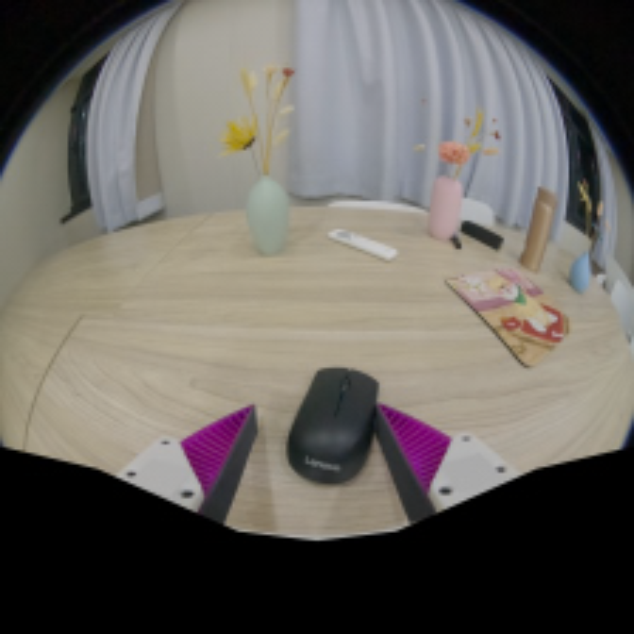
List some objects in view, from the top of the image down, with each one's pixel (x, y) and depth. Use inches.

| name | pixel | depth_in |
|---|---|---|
| yellow flower | [241, 131] | 10.9 |
| pink flower | [451, 151] | 13.3 |
| pink vase | [448, 193] | 16.5 |
| white chair | [474, 210] | 37.2 |
| light green vase | [267, 213] | 14.1 |
| white remote control | [343, 236] | 18.2 |
| black computer mouse | [332, 431] | 5.9 |

